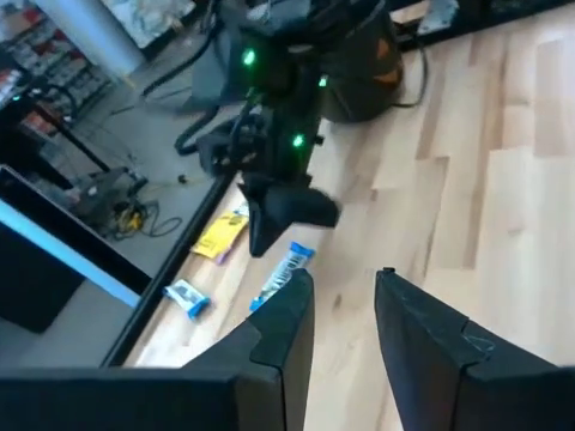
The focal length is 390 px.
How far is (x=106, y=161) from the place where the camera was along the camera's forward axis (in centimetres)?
345.8

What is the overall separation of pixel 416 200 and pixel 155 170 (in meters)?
3.054

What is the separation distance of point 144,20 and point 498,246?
242.51 inches

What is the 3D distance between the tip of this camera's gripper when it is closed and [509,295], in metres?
0.262

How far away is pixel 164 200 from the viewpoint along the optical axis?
276.2cm

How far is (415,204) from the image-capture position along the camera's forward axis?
0.422 meters

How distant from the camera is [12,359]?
7.900ft

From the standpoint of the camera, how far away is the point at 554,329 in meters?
0.272

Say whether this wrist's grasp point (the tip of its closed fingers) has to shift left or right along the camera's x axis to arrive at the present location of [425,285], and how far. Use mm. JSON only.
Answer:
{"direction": "right", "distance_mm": 112}

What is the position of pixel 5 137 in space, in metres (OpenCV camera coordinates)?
(-1.816, -0.506, 2.596)

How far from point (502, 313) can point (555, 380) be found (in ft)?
1.006

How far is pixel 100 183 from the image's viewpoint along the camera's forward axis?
3.199m

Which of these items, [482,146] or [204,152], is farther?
[482,146]

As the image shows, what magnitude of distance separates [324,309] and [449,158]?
226 millimetres

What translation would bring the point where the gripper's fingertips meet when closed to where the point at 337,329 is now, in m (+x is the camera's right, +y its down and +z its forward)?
(0.032, 0.090, 0.262)

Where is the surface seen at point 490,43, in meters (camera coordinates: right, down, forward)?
(0.295, -0.249, 0.544)

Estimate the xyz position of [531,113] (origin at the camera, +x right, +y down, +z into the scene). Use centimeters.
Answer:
(27.4, -11.5, 41.9)

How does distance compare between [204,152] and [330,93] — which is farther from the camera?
[330,93]

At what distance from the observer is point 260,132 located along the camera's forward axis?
362mm

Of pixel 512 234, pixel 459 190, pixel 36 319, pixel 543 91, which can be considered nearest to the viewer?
pixel 512 234

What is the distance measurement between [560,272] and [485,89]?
0.286 m

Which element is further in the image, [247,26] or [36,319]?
[36,319]

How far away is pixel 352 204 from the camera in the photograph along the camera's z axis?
0.475m

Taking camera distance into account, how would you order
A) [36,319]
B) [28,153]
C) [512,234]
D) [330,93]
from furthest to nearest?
[28,153] > [36,319] > [330,93] > [512,234]

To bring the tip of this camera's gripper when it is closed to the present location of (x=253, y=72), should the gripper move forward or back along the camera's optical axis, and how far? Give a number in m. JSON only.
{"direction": "forward", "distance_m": 0.212}

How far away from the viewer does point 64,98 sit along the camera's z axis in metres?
3.101

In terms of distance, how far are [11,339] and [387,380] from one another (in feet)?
9.900
